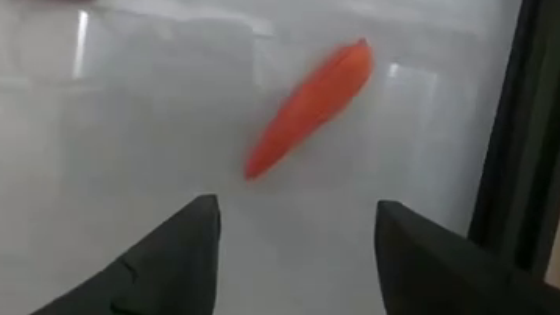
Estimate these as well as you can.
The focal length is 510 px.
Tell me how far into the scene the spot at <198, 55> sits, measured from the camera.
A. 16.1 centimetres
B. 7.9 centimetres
A
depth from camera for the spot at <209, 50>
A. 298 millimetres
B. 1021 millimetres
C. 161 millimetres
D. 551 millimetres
C
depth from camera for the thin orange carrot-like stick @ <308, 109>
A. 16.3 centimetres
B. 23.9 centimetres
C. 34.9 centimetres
A
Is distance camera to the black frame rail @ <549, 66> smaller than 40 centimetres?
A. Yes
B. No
A
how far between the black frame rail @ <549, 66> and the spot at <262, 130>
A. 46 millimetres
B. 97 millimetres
B
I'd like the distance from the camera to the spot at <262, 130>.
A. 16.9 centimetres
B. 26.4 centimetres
A
